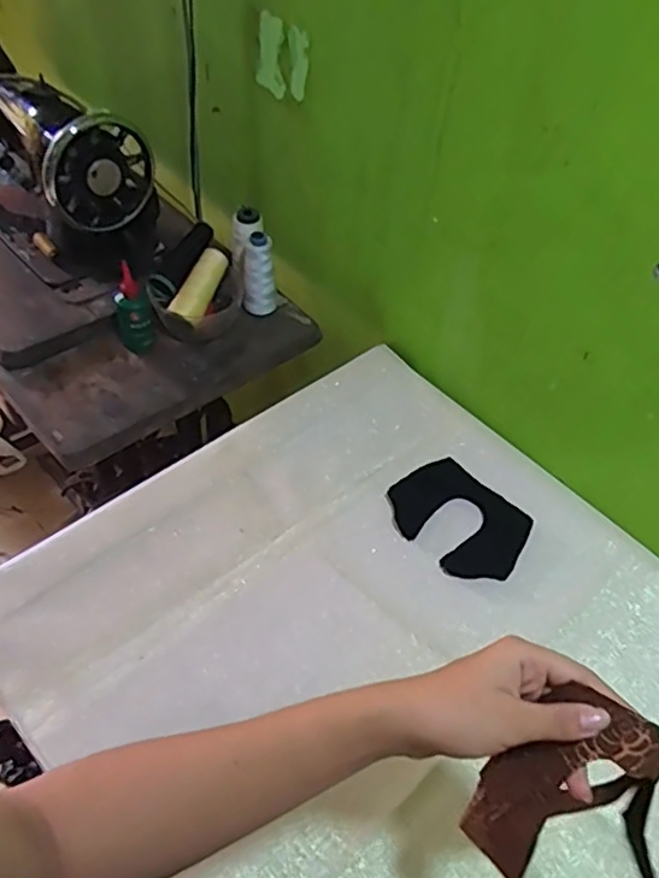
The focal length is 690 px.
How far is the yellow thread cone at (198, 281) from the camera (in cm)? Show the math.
Endpoints: (224, 253), (180, 319)
True size ≈ 10.5 cm
Size in pixels = √((224 − 180)² + (319 − 253)²) = 79 px
Depth = focal length × true size ÷ size in pixels = 690 × 10.5 ÷ 79 = 91.7 cm
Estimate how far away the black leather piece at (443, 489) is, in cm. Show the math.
Endpoints: (394, 483), (513, 571)
True size ≈ 16.7 cm
Size in pixels = √((513 − 394)² + (571 − 483)²) = 148 px
Depth = focal length × true size ÷ size in pixels = 690 × 16.7 ÷ 148 = 77.9 cm
